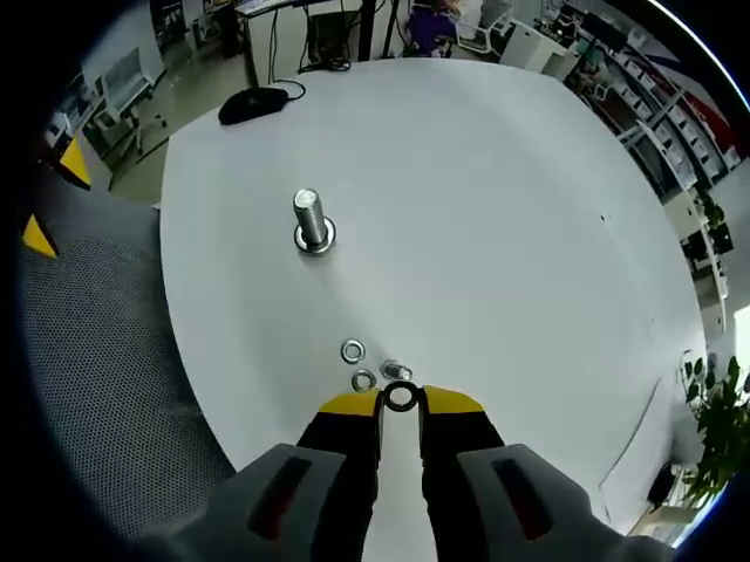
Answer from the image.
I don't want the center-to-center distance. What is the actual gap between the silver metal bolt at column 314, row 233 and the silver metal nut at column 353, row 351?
0.072 m
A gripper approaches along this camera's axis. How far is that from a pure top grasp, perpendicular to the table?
18 degrees
